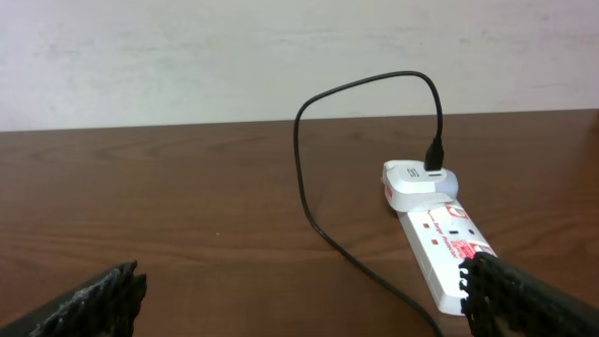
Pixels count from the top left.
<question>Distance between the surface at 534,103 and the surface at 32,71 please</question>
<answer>89.5 cm</answer>
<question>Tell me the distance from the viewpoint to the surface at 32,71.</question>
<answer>56.4 cm</answer>
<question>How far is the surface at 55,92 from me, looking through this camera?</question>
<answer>58.4 cm</answer>
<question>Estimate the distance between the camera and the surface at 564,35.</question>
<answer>54.0 cm</answer>
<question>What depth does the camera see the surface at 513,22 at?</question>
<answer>53.0 cm</answer>
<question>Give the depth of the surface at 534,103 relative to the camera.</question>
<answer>59.8 cm</answer>
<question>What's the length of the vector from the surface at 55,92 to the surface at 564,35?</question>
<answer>88.0 cm</answer>
